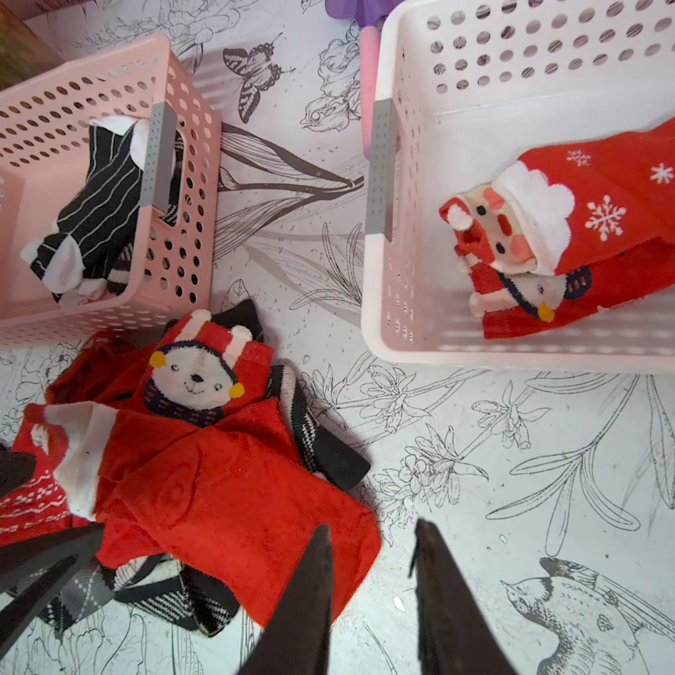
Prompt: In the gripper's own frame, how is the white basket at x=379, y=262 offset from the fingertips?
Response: Right 2 millimetres, up 29 millimetres and forward 131 millimetres

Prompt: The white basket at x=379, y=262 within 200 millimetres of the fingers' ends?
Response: Yep

